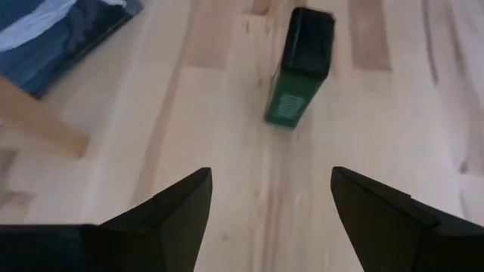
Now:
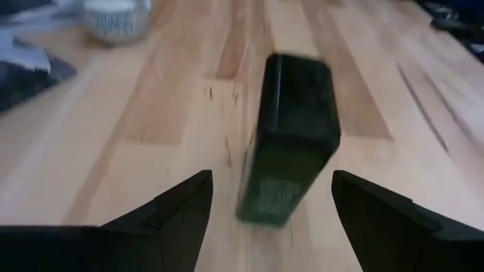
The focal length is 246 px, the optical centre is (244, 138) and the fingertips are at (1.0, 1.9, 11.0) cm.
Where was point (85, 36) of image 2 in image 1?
out of view
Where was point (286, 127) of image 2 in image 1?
[297, 63]
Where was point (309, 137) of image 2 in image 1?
[311, 72]
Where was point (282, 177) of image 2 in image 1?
[293, 95]
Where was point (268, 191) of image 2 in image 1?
[285, 103]
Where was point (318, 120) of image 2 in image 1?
[318, 61]
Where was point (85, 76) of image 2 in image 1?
[151, 10]
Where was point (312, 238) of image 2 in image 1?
[312, 136]
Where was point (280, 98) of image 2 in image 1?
[297, 43]
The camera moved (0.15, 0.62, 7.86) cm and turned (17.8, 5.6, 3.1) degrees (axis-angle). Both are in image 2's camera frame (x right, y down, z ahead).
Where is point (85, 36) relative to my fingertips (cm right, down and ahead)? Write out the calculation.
In image 1: out of view, so can't triangulate
Depth by eye: about 25.3 cm
Right of the camera: about -16.6 cm
Down from the camera: about -10.6 cm
From the fingertips = (right, down, depth) - fingertips = (-16.6, -10.6, 25.3) - (1.0, 1.9, 11.0) = (-17.6, -12.5, 14.3) cm
Would closing now pinch that exact spot? no
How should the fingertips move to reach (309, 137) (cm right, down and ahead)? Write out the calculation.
In image 1: (311, 72)
Lens distortion: small
Without the rotation = (311, 72) rotated by (-17.8, -5.6, -3.1) degrees = (282, 148)
Parallax in x = 282 - 309 = -27 px
Pixels from centre = 282 - 244 = 38 px
Depth = (focal length * move right - pixels from centre * move ahead) / parallax = (246 * 0.15 - 38 * 7.86) / (-27) = (36.9 - 298.68) / (-27) = -261.78 / (-27) = 9.7 cm
Right of the camera = (x - centre x) * depth / focal length = (309 - 244) * 9.7 / 246 = 2.6 cm
Down from the camera = (y - centre y) * depth / focal length = (137 - 138) * 9.7 / 246 = 0.0 cm
From the fingertips = (right, down, depth) - fingertips = (2.6, 0.0, 9.7) - (1.0, 1.9, 11.0) = (1.6, -1.9, -1.3) cm
Would closing now pinch that exact spot? no
